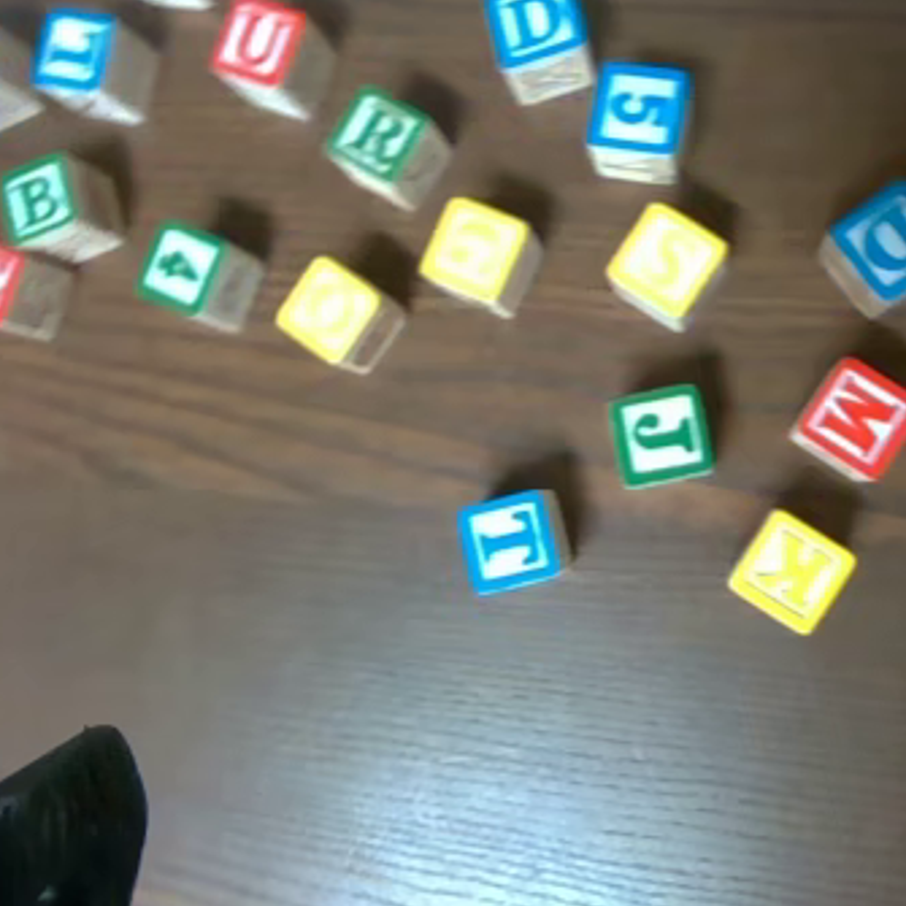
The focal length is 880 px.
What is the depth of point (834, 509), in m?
0.309
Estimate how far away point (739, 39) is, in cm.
32.4
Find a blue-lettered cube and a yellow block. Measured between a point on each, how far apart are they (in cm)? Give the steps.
Blue-lettered cube: pixel (507, 526), depth ≈ 29.8 cm
Yellow block: pixel (796, 566), depth ≈ 28.2 cm
Offset in the image plane ≈ 9.4 cm
Depth offset = 29.8 - 28.2 = 1.6 cm
Distance = √(offset in the image plane² + depth offset²) = √(9.4² + 1.6²) = 9.5 cm
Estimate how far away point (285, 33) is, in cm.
32.1
